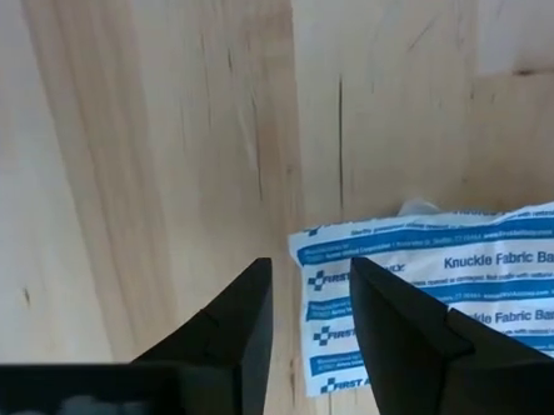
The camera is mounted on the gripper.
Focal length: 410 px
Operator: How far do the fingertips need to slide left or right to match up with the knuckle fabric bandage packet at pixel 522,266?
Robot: Right by 55 mm.
